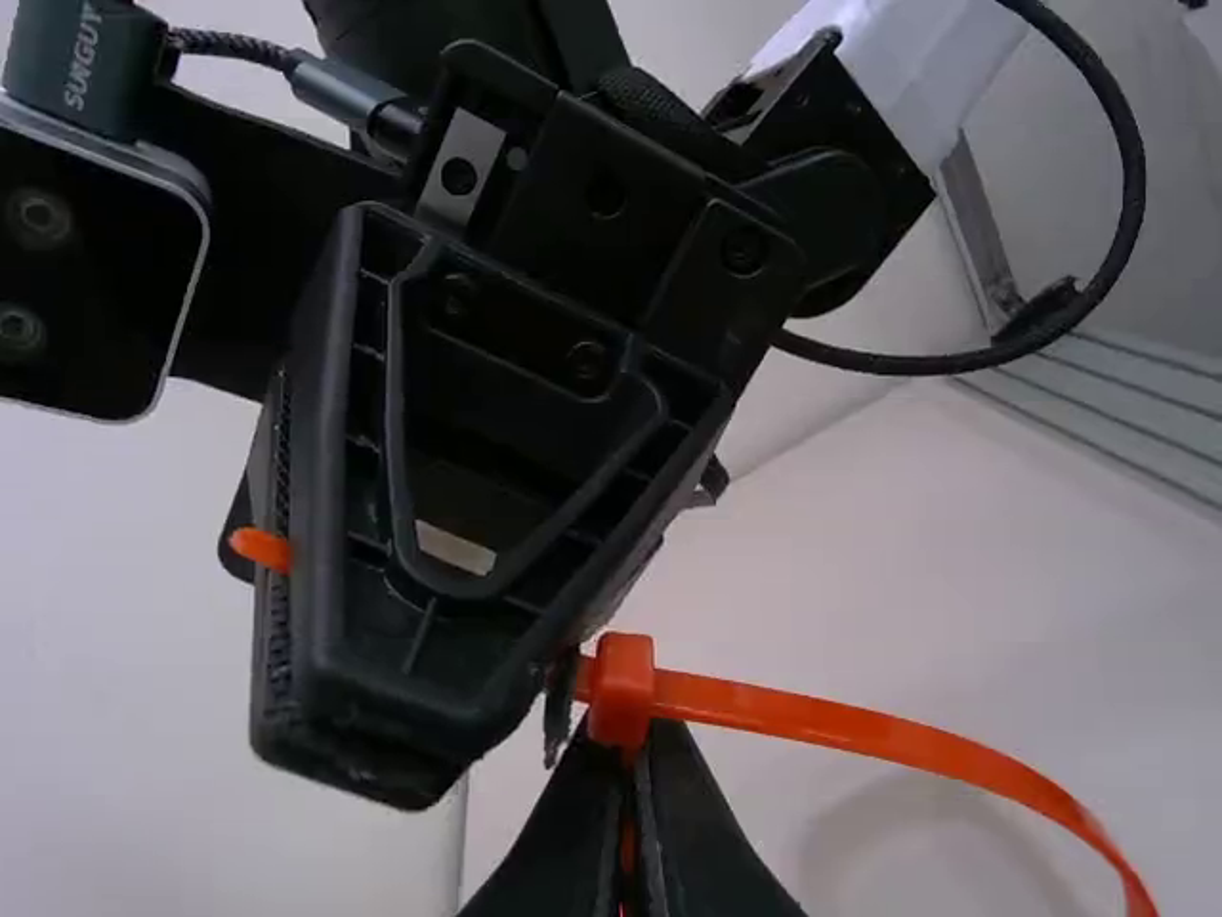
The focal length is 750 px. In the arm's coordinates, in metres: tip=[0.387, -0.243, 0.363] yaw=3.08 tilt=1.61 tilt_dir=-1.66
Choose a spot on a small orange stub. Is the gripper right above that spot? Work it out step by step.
Small orange stub: pixel (631, 702)
Going straight down, the gripper lands at: (631, 736)
Offset right in the picture ≈ 0.009 m
Offset up in the picture ≈ -0.011 m (as if seen from straight overhead; perspective puts the point's pixel above the landing spot)
Picture right, in the arm's axes = (cos(yaw), sin(yaw)) = (cos(3.08), sin(3.08)) = (-0.998, 0.062)
Picture up, in the arm's axes = (-sin(yaw), cos(yaw)) = (-0.062, -0.998)
Move = offset right × picture right + offset up × picture up = 0.009 × (-0.998, 0.062) + (-0.011) × (-0.062, -0.998) = (-0.008, 0.012) m
Target = tip + move = (0.387, -0.243) + (-0.008, 0.012) = (0.379, -0.231) m
Distance to move = √((-0.008)² + 0.012²) = 0.014 m
Lined up (within 0.02 m)? 0.014 < 0.02, so yes
